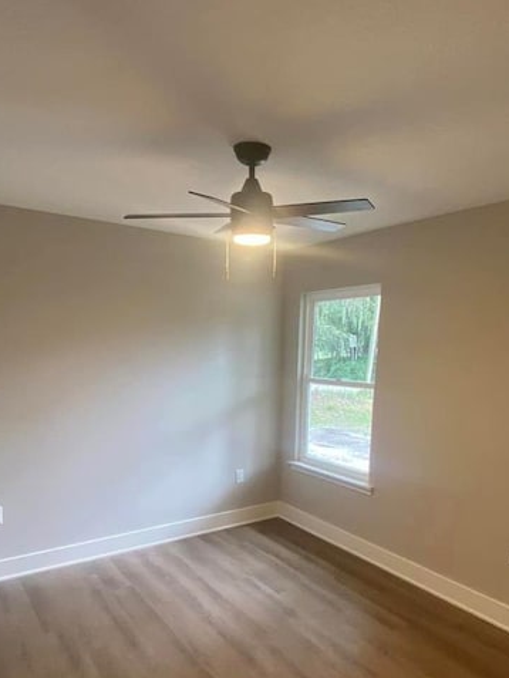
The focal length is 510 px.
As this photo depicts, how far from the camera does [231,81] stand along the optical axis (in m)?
1.76

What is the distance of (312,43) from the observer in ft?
5.10

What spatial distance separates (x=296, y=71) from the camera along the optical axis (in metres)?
1.70

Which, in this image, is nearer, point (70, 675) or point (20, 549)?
point (70, 675)

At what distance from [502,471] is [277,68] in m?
2.32

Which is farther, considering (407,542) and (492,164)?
(407,542)

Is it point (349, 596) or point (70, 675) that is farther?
point (349, 596)

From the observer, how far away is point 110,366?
3617mm

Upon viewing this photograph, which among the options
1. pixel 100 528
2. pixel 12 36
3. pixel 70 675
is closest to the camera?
pixel 12 36

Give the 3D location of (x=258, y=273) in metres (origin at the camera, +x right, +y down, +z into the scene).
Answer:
(0.03, -0.49, 4.34)

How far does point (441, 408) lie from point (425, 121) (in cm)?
175

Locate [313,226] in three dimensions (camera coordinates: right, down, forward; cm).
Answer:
(29, -52, 266)

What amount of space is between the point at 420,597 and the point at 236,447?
187 centimetres

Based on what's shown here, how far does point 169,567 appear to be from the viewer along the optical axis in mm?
3344

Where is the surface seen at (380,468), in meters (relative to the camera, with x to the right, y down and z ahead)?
(0.89, 0.94, 3.51)

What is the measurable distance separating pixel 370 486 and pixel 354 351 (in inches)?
40.3

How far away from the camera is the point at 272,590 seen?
3.04m

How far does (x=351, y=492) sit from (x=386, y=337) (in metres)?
1.18

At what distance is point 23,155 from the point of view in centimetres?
246

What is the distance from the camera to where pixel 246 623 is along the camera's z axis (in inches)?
104

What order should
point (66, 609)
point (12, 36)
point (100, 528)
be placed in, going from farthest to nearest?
point (100, 528) > point (66, 609) > point (12, 36)

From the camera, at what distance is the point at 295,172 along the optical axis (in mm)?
2616

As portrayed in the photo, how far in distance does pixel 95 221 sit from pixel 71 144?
1313mm
